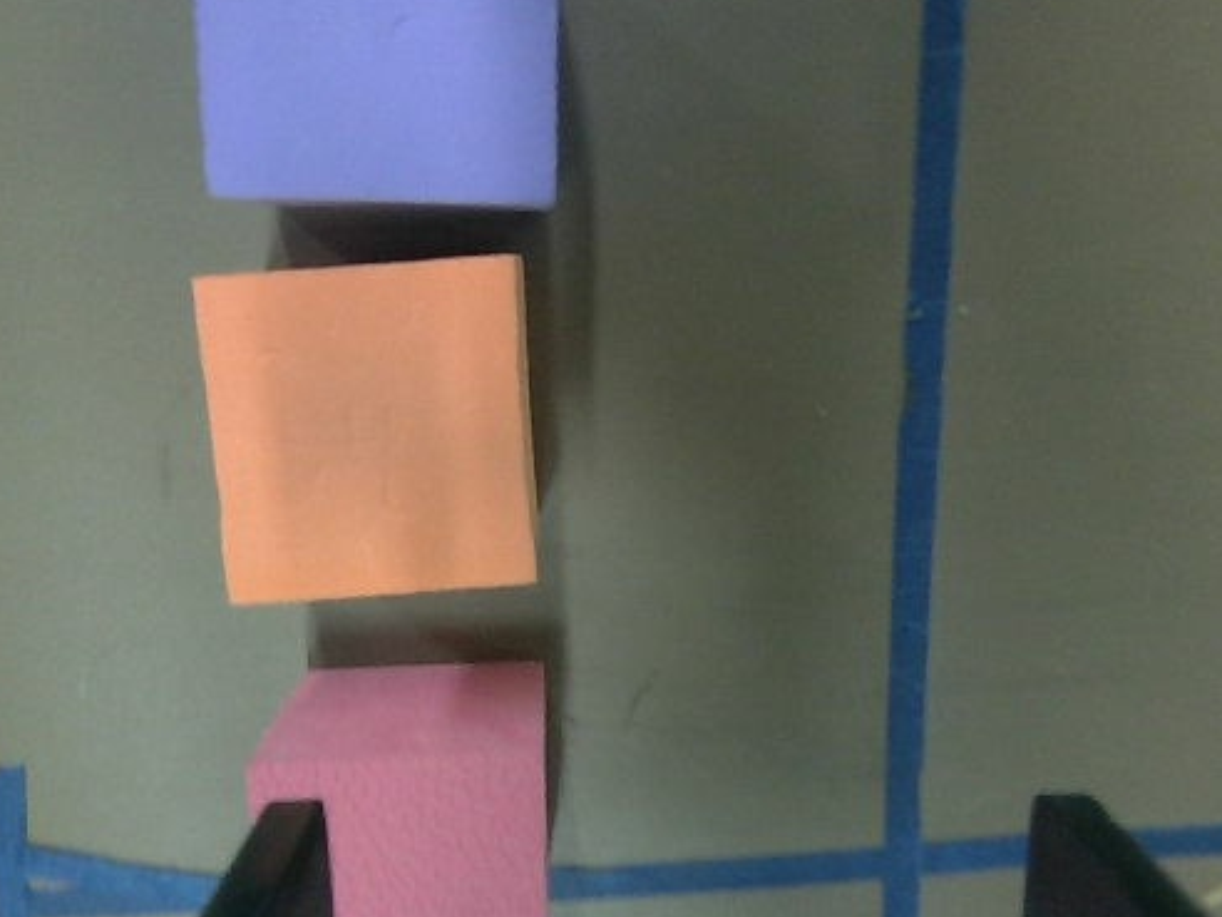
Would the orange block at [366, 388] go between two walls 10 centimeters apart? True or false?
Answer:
True.
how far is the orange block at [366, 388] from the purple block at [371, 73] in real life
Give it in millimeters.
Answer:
Roughly 54 millimeters in a straight line.
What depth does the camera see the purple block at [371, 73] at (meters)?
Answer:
0.195 meters.
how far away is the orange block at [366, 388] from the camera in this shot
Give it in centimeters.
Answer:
The camera is 21.3 centimeters from the orange block at [366, 388].
